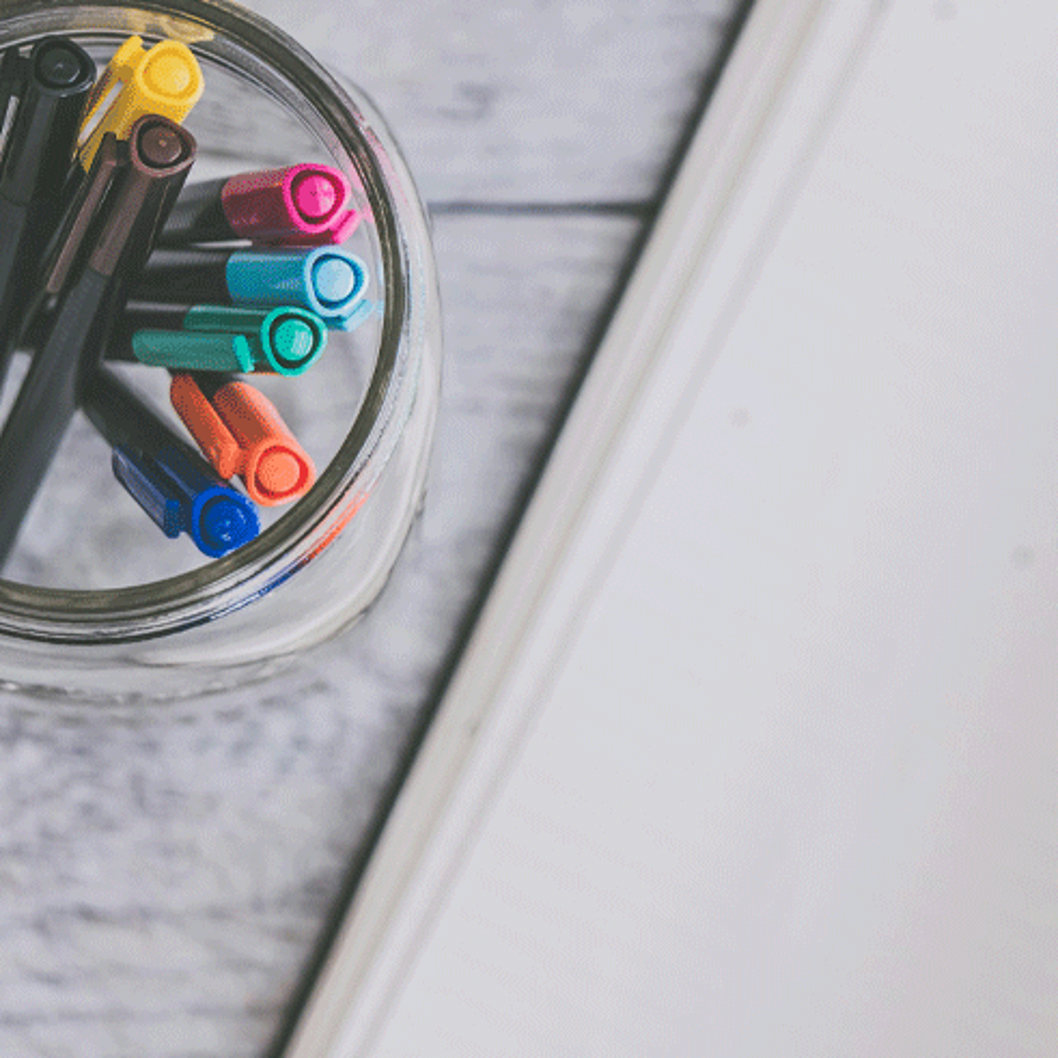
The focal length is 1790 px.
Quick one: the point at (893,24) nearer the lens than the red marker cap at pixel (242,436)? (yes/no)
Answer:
no
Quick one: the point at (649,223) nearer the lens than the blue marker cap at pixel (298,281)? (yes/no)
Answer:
no
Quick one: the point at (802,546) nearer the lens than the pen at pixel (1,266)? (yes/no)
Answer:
no
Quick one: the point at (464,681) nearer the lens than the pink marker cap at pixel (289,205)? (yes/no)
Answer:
no
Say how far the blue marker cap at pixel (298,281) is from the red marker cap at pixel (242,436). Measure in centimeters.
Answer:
3
